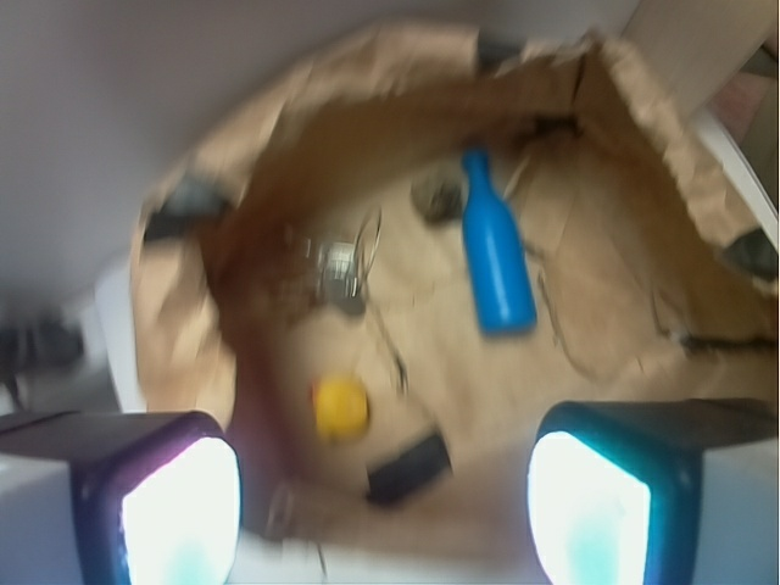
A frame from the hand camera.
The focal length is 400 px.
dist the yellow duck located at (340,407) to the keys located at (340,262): 3in.
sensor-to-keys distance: 10in.
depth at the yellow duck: 9in.
